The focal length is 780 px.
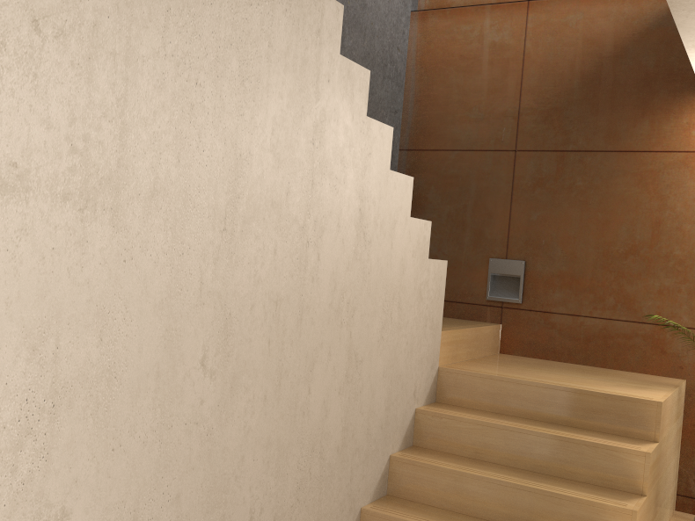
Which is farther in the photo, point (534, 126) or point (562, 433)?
point (534, 126)

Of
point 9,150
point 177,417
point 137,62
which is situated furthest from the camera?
point 177,417

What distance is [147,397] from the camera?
2110 mm

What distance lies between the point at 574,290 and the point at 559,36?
5.03ft

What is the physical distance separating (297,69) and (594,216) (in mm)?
2581

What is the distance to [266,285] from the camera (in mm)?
2567

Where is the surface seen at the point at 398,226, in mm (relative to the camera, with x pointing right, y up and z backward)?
(221, 150, -3426)

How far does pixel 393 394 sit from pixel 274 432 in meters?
0.95

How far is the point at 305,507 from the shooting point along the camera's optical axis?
9.55 ft

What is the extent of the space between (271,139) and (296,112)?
6.9 inches

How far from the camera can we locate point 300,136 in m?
2.68

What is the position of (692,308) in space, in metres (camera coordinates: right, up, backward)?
(1.89, -0.26, -4.35)

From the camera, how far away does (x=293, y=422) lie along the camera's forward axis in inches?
110

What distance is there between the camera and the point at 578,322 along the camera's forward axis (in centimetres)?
464

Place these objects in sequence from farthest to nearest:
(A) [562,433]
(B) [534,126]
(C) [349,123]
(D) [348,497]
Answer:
(B) [534,126], (A) [562,433], (D) [348,497], (C) [349,123]

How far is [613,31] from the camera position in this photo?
4599 millimetres

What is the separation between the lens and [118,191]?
196 cm

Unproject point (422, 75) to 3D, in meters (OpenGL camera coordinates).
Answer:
(0.50, 1.22, -5.17)

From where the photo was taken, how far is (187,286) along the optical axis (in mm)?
2222

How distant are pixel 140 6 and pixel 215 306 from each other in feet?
2.89

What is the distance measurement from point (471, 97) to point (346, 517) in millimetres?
2870

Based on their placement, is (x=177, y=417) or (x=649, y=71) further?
(x=649, y=71)

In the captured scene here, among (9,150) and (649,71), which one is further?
(649,71)
